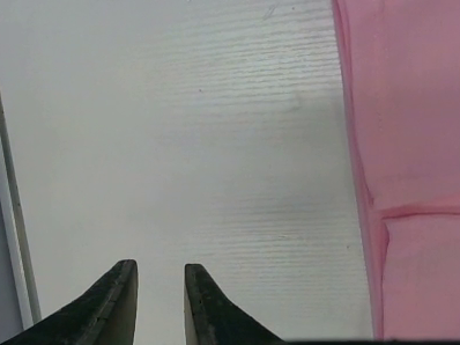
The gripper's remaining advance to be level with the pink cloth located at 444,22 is 13.6cm.
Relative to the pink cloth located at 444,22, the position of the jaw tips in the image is lower.
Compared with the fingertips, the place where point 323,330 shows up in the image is lower.
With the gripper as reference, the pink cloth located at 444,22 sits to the right.
